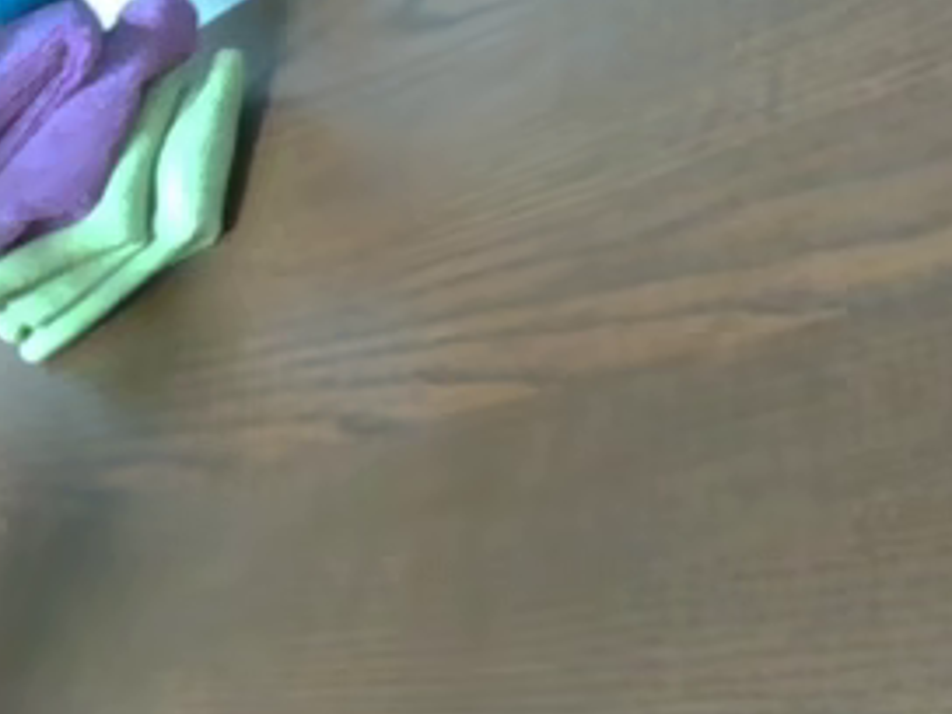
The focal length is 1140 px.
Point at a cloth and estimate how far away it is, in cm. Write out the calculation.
Location: (50, 180)
Edge pixels: (38, 124), (103, 182)
Apparent span = sqrt((103 - 38)**2 + (182 - 124)**2) = 87 px
True span ~ 4.3 cm
Depth = focal length * true span / apparent span = 1140 * 4.3 / 87 = 56.3 cm
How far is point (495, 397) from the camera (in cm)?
38.6
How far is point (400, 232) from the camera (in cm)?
46.7
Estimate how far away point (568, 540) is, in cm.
33.8
